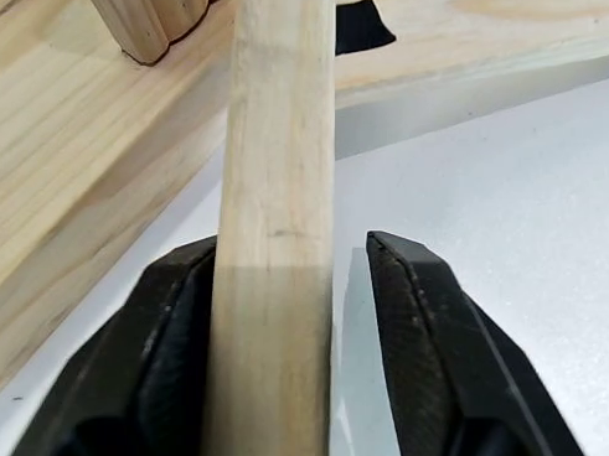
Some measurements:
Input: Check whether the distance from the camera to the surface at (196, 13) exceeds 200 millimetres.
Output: no
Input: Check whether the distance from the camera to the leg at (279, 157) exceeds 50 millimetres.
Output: yes
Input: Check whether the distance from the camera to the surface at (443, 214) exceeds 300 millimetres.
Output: no
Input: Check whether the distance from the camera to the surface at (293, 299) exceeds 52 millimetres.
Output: yes
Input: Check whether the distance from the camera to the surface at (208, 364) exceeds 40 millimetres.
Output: yes
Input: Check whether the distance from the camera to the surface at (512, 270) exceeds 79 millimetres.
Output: yes
